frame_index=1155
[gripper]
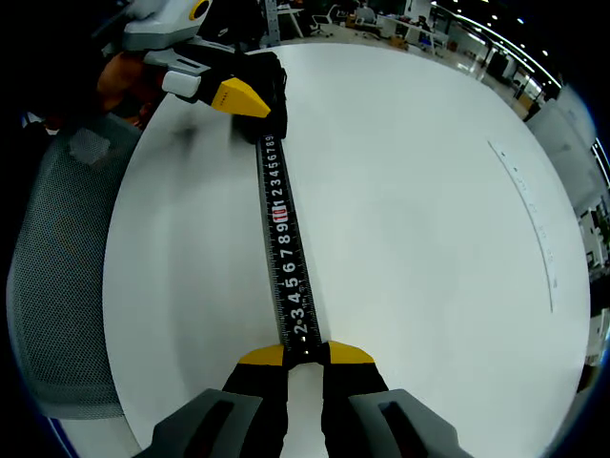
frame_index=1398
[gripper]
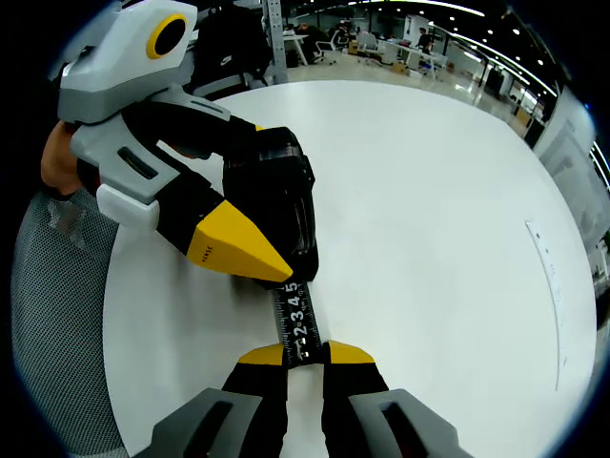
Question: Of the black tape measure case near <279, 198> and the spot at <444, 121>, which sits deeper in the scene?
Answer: the spot at <444, 121>

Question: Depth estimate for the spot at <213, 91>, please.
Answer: 650 millimeters

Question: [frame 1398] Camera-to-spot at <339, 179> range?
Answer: 191 millimeters

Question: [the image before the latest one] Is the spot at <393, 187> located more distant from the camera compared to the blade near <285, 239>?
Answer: yes

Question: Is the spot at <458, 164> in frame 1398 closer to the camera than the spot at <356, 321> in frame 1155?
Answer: no

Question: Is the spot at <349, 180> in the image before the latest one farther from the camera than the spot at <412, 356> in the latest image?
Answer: yes

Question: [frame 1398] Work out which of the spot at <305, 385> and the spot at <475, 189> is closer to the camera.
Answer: the spot at <305, 385>

